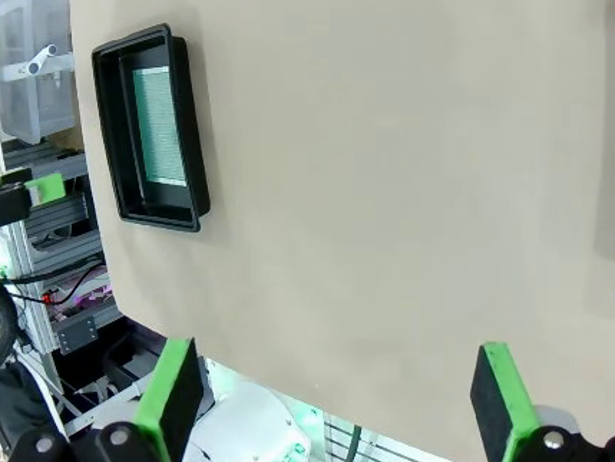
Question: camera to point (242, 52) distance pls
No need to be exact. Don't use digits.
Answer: Forty centimetres.

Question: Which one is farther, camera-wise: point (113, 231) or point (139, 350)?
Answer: Point (139, 350).

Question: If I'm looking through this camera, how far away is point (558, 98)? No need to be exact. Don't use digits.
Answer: Twenty-seven centimetres.

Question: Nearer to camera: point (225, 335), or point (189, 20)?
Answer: Point (189, 20).

